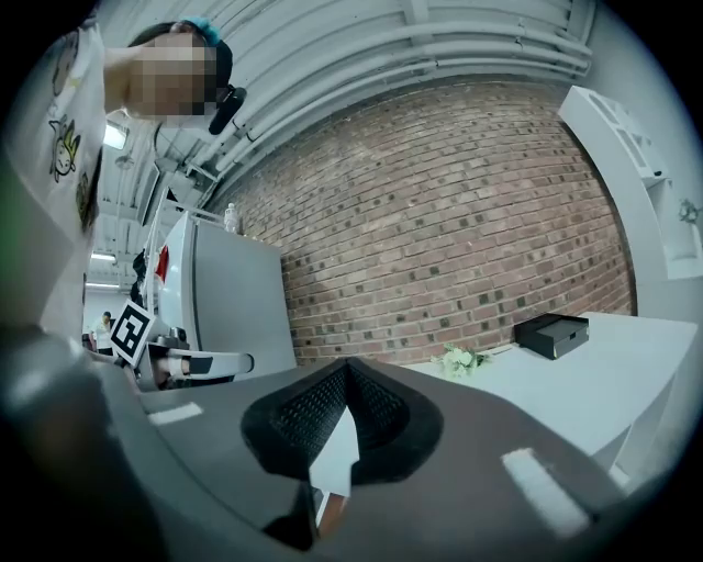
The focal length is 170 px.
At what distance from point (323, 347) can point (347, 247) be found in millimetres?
569

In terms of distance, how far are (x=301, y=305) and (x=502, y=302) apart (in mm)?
1037

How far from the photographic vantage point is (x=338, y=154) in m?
0.935

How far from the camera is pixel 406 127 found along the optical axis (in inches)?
30.60

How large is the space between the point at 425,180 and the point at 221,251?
1.017 m

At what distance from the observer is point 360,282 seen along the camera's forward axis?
828 mm

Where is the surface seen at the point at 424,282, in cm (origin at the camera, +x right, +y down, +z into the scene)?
(33.4, 1.8, 71.5)

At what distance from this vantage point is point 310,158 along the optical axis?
102.4 centimetres

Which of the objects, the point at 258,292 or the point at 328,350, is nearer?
the point at 258,292

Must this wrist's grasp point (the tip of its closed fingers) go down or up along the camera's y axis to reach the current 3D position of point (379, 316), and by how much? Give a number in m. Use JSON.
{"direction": "down", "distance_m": 0.131}

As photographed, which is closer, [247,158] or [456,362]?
[456,362]

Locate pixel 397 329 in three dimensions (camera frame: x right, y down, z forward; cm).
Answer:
(21.7, 24.2, 74.6)

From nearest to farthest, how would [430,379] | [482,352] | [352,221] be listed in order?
[430,379], [482,352], [352,221]

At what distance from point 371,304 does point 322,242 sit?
448 mm

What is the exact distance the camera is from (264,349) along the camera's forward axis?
69.3 centimetres

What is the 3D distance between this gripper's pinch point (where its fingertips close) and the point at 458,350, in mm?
588

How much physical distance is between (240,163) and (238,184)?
0.267 m

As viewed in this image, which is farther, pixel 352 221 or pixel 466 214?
pixel 352 221

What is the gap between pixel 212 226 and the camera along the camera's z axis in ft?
1.861

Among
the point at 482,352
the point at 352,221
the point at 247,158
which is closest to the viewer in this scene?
the point at 482,352

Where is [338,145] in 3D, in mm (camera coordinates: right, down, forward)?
(-82, -903, 943)

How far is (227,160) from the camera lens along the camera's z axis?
1094 mm

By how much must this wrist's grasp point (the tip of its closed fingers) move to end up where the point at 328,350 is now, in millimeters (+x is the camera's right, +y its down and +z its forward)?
(-115, 347, 763)

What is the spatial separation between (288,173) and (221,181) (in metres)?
1.207

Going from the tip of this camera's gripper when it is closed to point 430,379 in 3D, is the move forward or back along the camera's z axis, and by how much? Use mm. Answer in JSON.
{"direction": "back", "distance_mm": 33}

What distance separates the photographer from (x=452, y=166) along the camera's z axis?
0.682 meters

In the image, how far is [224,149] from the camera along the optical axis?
1113mm
